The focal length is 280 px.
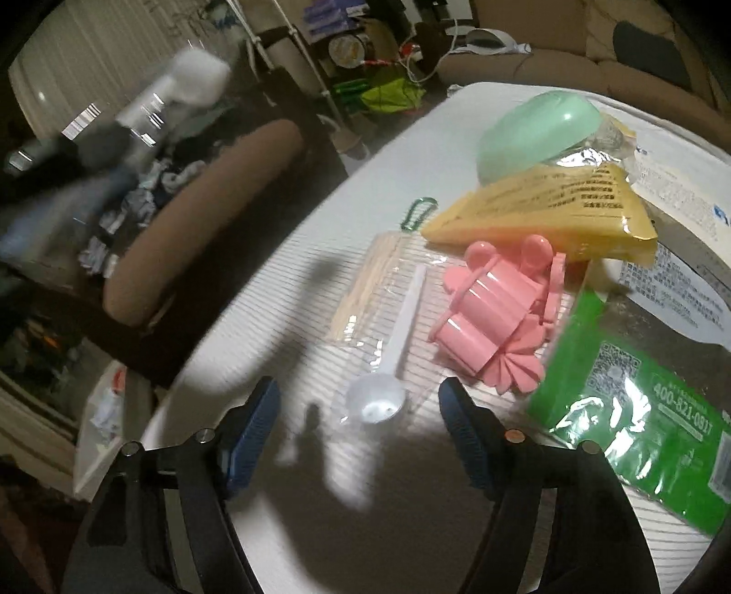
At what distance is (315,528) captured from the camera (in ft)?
0.36

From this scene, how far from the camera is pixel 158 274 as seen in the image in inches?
20.83

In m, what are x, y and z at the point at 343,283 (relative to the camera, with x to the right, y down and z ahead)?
(-0.011, -0.015, 0.203)

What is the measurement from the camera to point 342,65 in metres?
1.14

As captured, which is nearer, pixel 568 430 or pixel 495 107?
pixel 568 430

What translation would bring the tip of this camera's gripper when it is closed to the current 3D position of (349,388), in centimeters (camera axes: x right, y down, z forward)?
(-0.6, 0.8, 1.8)

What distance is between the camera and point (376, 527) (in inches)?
4.00

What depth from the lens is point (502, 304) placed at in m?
0.10

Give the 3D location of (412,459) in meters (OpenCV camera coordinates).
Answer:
(0.025, 0.073, 0.117)

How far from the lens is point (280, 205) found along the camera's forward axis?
0.73 m

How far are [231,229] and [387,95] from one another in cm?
88.7

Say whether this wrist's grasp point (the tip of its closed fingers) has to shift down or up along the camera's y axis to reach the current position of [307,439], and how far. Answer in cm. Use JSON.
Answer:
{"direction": "down", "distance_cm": 3.9}

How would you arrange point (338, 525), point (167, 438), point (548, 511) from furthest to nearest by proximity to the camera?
point (167, 438)
point (338, 525)
point (548, 511)

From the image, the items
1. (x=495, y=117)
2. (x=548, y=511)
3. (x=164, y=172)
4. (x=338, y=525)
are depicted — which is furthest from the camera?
(x=164, y=172)

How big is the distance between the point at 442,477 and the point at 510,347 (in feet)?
0.21

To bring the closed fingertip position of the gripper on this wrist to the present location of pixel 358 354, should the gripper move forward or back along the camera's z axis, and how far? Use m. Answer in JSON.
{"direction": "forward", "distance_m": 0.035}

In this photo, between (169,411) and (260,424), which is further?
(169,411)

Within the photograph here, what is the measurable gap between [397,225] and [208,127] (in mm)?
739

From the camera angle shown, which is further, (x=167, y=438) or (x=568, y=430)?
(x=167, y=438)

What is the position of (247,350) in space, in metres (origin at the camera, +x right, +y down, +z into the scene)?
(-0.085, 0.035, 0.203)

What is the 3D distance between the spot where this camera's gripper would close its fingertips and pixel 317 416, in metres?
0.04

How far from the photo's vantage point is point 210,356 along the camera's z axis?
0.22m

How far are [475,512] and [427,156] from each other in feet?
1.01

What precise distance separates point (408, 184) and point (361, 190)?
0.05m

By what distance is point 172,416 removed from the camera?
0.20 metres

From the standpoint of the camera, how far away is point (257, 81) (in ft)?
1.89

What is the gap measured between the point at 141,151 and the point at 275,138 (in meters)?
0.43
